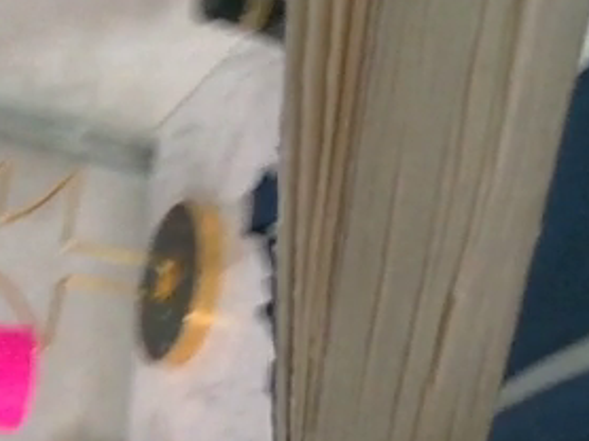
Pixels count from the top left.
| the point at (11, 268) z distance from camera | 90.9cm. |
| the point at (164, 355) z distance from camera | 74.3cm. |
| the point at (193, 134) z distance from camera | 86.3cm. |
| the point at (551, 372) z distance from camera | 27.2cm. |
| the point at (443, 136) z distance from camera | 5.1cm. |
